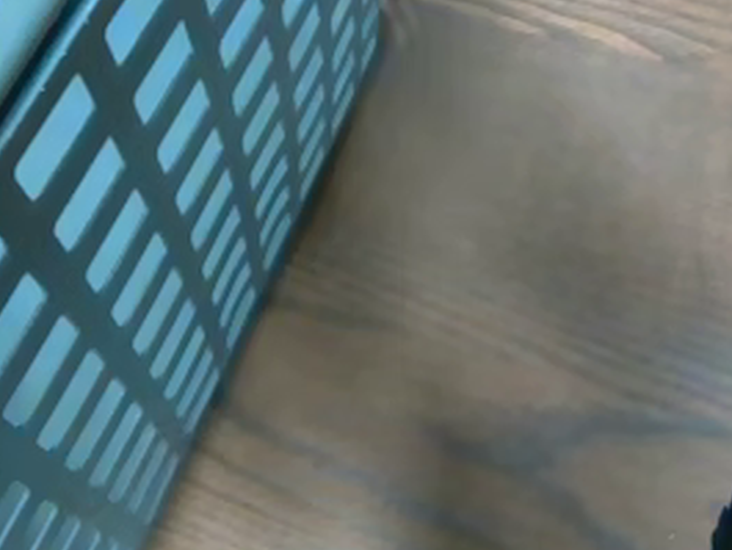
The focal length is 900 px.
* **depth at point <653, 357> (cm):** 39.0
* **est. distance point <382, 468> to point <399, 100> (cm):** 18.8
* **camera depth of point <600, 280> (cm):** 40.7
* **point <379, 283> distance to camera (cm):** 41.5
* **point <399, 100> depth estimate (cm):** 46.0
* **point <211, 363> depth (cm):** 34.6
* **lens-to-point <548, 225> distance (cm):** 42.1
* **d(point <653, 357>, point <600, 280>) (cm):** 4.1
